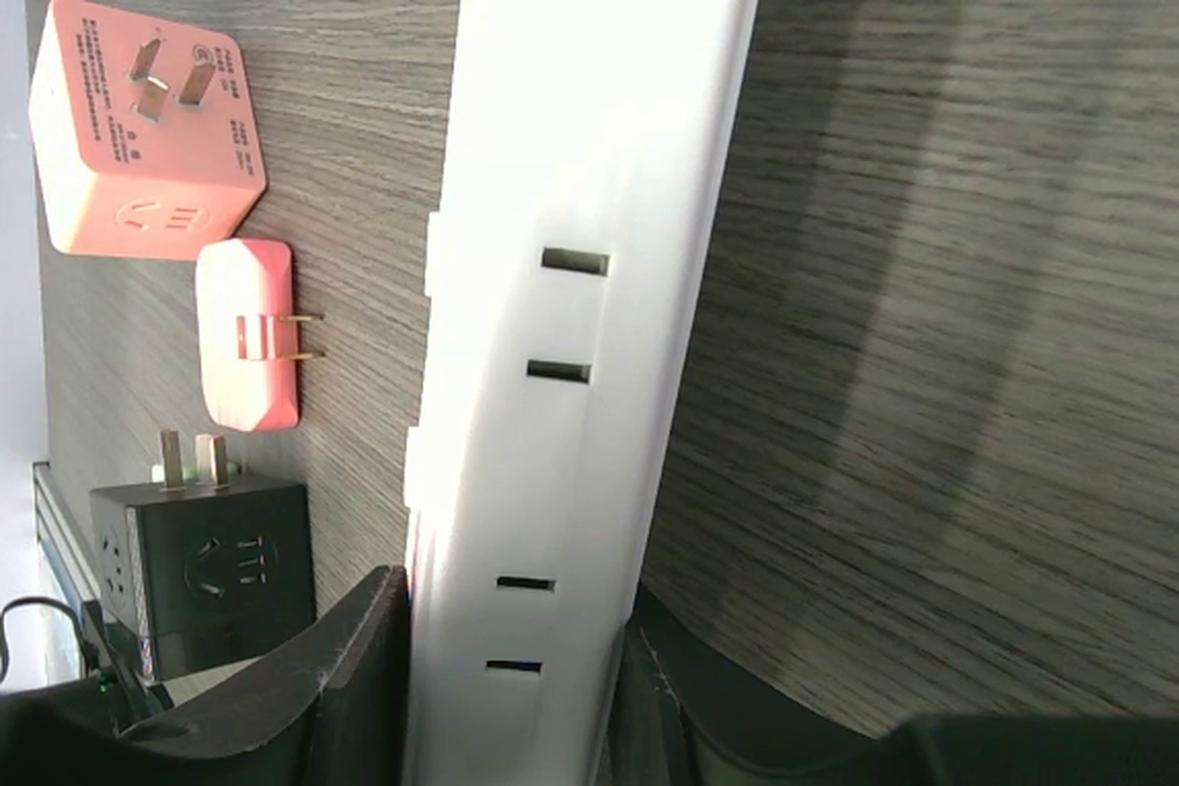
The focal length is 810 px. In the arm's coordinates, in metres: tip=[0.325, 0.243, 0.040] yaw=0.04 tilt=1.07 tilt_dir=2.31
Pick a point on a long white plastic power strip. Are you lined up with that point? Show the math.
Long white plastic power strip: at (592, 107)
Spot straight below the gripper: (620, 565)
Gap right in the image ≈ 0.045 m (as if seen from straight overhead; perspective puts the point's pixel left of the landing spot)
Gap up in the image ≈ 0.068 m
Image right, in the arm's axes = (cos(yaw), sin(yaw)) = (cos(0.04), sin(0.04)) = (0.999, 0.040)
Image up, in the arm's axes = (-sin(yaw), cos(yaw)) = (-0.040, 0.999)
Move = gap right * image right + gap up * image up = 0.045 * (0.999, 0.040) + 0.068 * (-0.040, 0.999) = (0.042, 0.070) m
Target = tip + move = (0.325, 0.243) + (0.042, 0.070) = (0.367, 0.313) m
Length of the move = sqrt(0.042^2 + 0.070^2) = 0.082 m
Lined up (within 0.02 m)? 0.082 >= 0.02, so no
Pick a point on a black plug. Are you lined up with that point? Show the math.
Black plug: at (204, 563)
Spot straight below the gripper: (620, 565)
Gap right in the image ≈ -0.150 m
Gap up in the image ≈ -0.022 m
Image right, in the arm's axes = (cos(yaw), sin(yaw)) = (cos(0.04), sin(0.04)) = (0.999, 0.040)
Image up, in the arm's axes = (-sin(yaw), cos(yaw)) = (-0.040, 0.999)
Move = gap right * image right + gap up * image up = -0.150 * (0.999, 0.040) + (-0.022) * (-0.040, 0.999) = (-0.149, -0.028) m
Target = tip + move = (0.325, 0.243) + (-0.149, -0.028) = (0.176, 0.215) m
Length of the move = sqrt((-0.149)^2 + (-0.028)^2) = 0.152 m
Lined up (within 0.02 m)? 0.152 >= 0.02, so no
